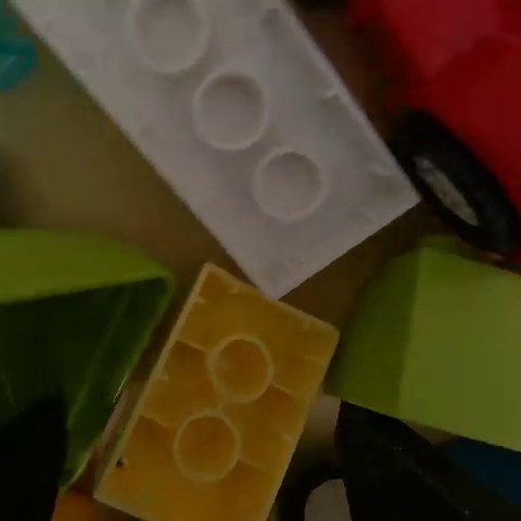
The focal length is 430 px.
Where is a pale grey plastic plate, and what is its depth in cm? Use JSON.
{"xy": [272, 164], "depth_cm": 7.5}
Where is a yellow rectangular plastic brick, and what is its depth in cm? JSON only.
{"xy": [240, 368], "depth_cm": 9.2}
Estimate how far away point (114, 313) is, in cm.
8.9
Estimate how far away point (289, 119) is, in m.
0.072
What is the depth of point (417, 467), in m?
0.062
